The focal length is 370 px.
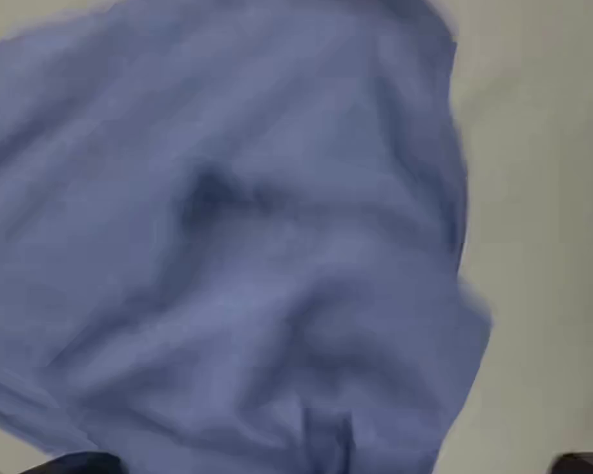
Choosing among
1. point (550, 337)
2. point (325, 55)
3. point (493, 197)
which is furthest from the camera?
point (325, 55)

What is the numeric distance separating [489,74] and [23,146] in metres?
0.41

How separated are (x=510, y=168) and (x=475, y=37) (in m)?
0.15

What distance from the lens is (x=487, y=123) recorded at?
0.23 m

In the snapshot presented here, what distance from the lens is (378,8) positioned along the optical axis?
0.30 meters

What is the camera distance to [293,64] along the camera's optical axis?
271 millimetres

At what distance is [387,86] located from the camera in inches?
9.99

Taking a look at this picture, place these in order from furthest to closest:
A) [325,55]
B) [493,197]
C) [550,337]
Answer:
[325,55] > [493,197] > [550,337]

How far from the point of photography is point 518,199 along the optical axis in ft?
0.66

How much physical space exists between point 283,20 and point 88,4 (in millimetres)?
308

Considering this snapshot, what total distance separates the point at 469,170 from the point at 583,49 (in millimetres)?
234

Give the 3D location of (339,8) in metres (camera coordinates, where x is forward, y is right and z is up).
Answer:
(0.296, 0.034, 0.210)

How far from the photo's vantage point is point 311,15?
0.29m

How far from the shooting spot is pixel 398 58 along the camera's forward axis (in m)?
0.27

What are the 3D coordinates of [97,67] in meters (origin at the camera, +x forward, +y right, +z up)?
(0.309, -0.196, 0.170)

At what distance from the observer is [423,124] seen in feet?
0.79

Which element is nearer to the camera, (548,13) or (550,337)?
(550,337)

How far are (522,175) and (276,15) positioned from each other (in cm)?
24.7

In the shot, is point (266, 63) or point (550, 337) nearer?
point (550, 337)

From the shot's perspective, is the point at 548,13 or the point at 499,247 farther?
the point at 548,13

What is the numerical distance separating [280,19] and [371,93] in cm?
12.3

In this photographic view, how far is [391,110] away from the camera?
24.6cm

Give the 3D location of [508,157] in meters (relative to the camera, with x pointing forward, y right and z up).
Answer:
(0.215, 0.138, 0.057)
